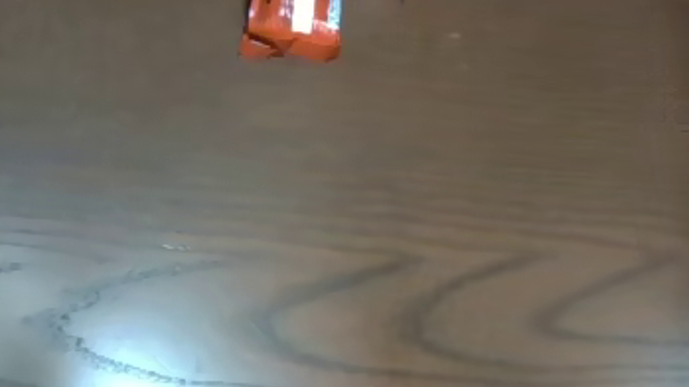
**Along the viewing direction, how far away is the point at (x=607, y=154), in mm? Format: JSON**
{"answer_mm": 429}

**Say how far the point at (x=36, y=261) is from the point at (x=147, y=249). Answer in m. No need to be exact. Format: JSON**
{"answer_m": 0.06}

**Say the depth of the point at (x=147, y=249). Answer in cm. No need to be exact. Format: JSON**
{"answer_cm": 33}

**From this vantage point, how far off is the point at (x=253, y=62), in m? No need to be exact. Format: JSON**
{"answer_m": 0.34}

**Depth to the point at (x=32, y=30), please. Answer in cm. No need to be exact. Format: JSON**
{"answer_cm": 30}

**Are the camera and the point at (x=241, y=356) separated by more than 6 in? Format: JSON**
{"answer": true}

